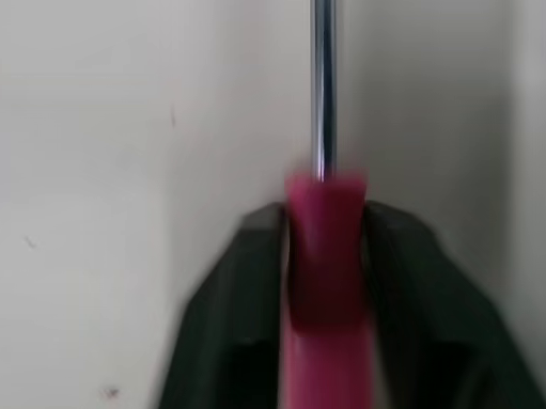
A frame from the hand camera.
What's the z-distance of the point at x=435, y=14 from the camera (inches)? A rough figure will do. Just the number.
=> 4
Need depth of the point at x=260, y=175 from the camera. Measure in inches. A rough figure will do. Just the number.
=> 4
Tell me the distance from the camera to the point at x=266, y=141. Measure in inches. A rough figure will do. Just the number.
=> 4
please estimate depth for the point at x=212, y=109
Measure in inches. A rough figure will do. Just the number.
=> 4
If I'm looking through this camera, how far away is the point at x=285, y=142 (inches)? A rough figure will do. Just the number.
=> 4
